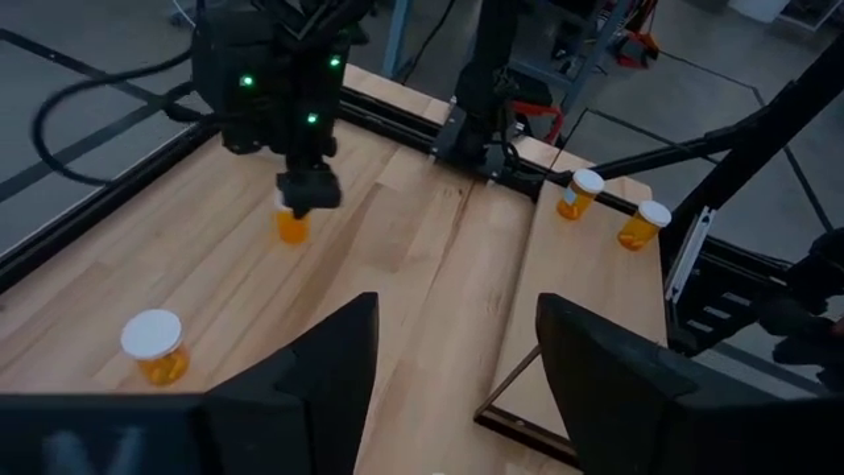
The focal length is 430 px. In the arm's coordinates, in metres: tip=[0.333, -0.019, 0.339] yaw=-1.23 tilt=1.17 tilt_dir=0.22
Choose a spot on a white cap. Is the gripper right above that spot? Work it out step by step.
White cap: pixel (150, 338)
Where the gripper would land: below the image
Error right in the image: about -0.177 m
Error up in the image: about 0.137 m
Image right, in the arm's axes = (cos(yaw), sin(yaw)) = (cos(-1.23), sin(-1.23)) = (0.334, -0.942)
Image up, in the arm's axes = (-sin(yaw), cos(yaw)) = (0.942, 0.334)
Move = error right * image right + error up * image up = -0.177 * (0.334, -0.942) + 0.137 * (0.942, 0.334) = (0.070, 0.212) m
New position = tip + move = (0.333, -0.019) + (0.070, 0.212) = (0.403, 0.193) m
Length of the move = sqrt(0.070^2 + 0.212^2) = 0.223 m
Lined up (within 0.02 m)? 0.223 >= 0.02, so no
